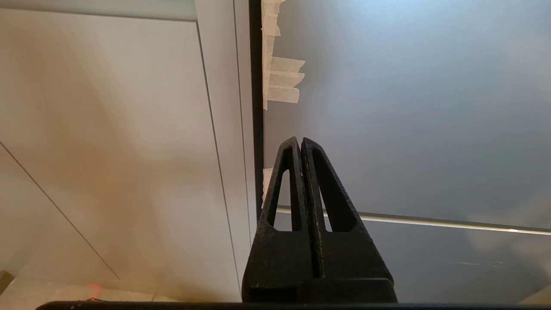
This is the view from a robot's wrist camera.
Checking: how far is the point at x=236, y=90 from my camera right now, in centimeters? 42.5
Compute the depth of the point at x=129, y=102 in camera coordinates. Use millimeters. 452
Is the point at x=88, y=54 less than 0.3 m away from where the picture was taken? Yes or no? no
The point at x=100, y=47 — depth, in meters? 0.388
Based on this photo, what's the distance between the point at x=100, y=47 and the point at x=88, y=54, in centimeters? 2.1
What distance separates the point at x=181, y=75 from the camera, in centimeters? 41.4
